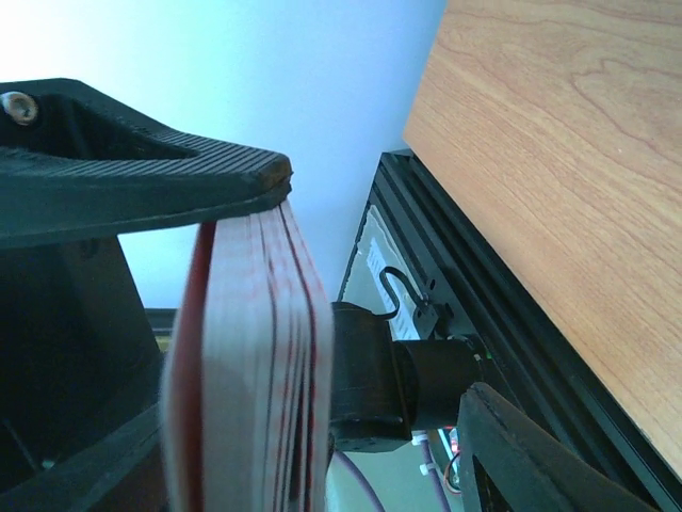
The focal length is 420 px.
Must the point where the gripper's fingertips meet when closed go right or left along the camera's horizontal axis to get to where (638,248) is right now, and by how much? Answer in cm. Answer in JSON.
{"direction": "right", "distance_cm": 14.3}

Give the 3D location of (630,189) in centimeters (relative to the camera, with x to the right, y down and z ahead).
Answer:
(14.4, -3.3, 20.6)

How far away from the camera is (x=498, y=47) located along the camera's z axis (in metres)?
0.310

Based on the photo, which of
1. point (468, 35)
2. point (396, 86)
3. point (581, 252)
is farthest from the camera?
point (396, 86)

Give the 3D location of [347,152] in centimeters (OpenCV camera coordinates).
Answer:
(0.8, -12.7, 51.4)

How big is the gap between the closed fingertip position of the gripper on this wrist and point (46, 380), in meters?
0.081

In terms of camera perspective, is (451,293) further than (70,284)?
Yes

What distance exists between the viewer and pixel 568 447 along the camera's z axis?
0.064 m

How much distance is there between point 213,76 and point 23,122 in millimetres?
381

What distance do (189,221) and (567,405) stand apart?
0.850ft

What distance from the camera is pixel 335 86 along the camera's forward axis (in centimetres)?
46.0

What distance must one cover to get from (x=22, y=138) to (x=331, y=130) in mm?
425

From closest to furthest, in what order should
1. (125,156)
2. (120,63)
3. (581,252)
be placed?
(125,156) < (581,252) < (120,63)

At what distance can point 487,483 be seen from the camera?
3.35 inches

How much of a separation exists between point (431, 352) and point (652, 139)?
6.91 inches

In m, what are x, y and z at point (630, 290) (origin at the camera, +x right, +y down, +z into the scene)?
(0.142, 0.017, 0.203)

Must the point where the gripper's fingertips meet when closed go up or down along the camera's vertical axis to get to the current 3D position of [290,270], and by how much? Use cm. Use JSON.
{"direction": "up", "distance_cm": 3.2}

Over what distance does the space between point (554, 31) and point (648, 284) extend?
16.7 cm

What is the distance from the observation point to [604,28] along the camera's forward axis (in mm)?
225

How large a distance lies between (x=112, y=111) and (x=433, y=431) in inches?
14.31

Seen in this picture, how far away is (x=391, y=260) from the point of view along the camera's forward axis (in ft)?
1.568

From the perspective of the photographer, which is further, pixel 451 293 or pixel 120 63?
pixel 120 63

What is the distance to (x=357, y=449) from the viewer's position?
0.260 m

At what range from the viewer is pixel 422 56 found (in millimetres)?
457

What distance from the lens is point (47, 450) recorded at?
0.361 ft

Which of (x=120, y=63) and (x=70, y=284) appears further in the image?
(x=120, y=63)

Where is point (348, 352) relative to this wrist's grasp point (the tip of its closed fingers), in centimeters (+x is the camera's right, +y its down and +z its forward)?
(0.3, 2.4, 15.5)
